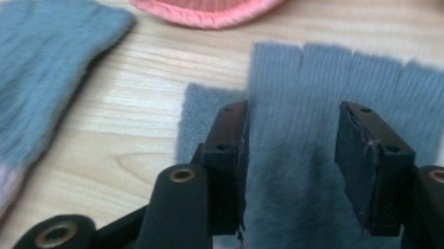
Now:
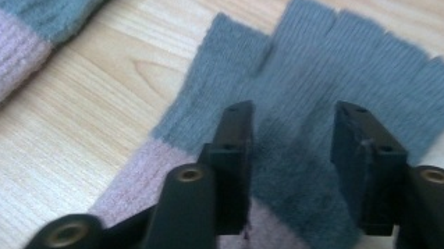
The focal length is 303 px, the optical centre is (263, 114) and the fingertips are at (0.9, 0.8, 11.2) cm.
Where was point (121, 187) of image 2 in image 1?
out of view
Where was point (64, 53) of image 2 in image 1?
[39, 173]
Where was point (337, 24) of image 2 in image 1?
[305, 59]
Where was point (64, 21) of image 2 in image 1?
[31, 140]
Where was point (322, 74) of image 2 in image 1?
[309, 113]
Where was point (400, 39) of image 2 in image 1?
[369, 55]
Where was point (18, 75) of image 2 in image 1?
out of view
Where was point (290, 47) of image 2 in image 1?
[269, 96]
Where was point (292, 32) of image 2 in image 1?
[266, 80]
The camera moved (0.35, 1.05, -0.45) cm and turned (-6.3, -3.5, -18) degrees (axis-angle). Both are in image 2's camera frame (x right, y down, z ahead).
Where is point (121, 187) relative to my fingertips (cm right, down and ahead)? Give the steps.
Match in image 1: out of view, so can't triangulate
Depth: about 12.8 cm
Right of the camera = (x - centre x) * depth / focal length = (121 - 263) * 12.8 / 303 = -6.0 cm
Down from the camera = (y - centre y) * depth / focal length = (187 - 114) * 12.8 / 303 = 3.1 cm
Offset = (right, down, depth) - fingertips = (-6.0, 3.1, 12.8) - (0.9, 0.8, 11.2) = (-6.9, 2.3, 1.6) cm
Between the fingers? no
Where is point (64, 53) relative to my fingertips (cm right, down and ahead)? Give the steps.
Match in image 1: (39, 173)
Lens distortion: small
Without the rotation = (39, 173) rotated by (6.3, 3.5, 18) degrees = (65, 72)
Disparity in y = 72 - 53 = 19 px
Pixels from centre = 72 - 114 = -42 px
Depth = (focal length * move down - pixels from centre * move ahead) / disparity = (303 * 1.05 - (-42) * (-0.45)) / 19 = (318.15 - 18.9) / 19 = 299.25 / 19 = 15.8 cm
Right of the camera = (x - centre x) * depth / focal length = (64 - 263) * 15.8 / 303 = -10.4 cm
Down from the camera = (y - centre y) * depth / focal length = (53 - 114) * 15.8 / 303 = -3.2 cm
Offset = (right, down, depth) - fingertips = (-10.4, -3.2, 15.8) - (0.9, 0.8, 11.2) = (-11.3, -4.0, 4.6) cm
Between the fingers? no
